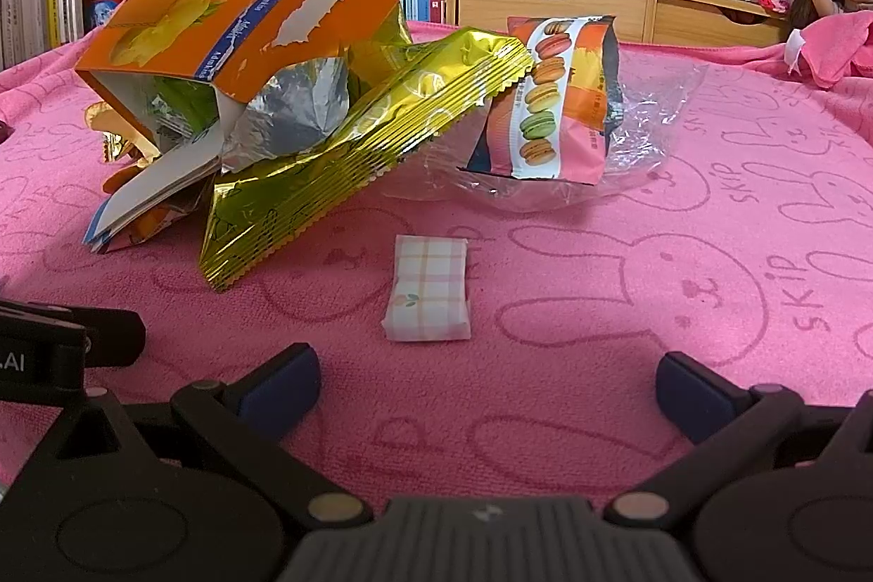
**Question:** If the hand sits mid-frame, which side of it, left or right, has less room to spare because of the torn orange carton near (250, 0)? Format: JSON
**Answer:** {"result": "left"}

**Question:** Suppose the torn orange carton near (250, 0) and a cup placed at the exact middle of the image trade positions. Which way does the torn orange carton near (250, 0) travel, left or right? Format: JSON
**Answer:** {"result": "right"}

